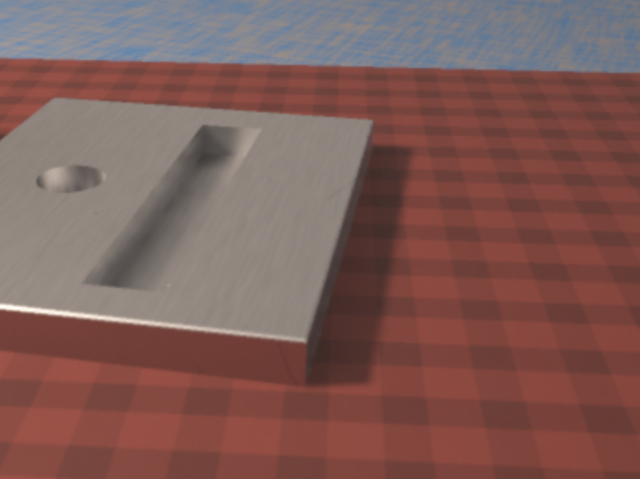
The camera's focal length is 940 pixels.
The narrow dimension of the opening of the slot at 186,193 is 2.0 centimetres.
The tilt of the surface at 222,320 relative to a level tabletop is 0 deg.
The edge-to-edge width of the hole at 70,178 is 2.0 centimetres.
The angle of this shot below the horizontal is 27 deg.
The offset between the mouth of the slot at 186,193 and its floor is 1.0 centimetres.
